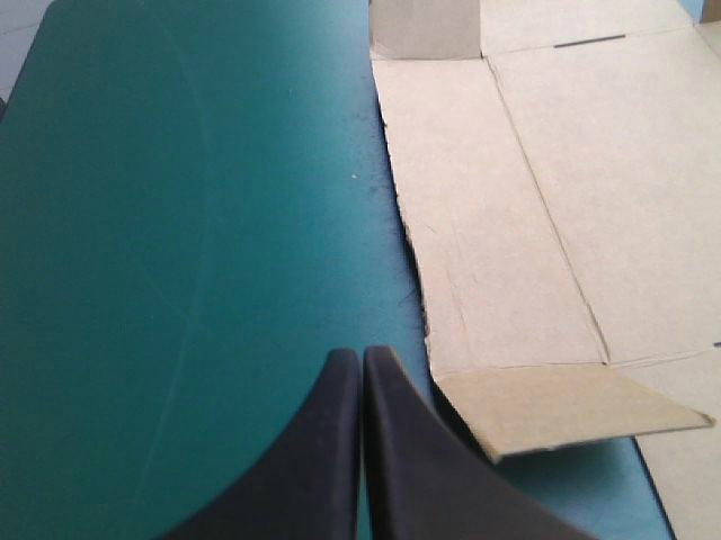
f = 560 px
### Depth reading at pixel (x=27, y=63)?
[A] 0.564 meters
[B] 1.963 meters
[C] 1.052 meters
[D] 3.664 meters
A

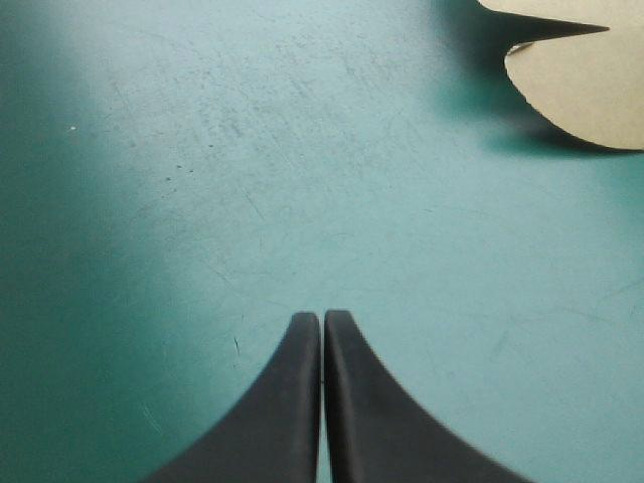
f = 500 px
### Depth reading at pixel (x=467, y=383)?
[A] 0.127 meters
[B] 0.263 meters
B

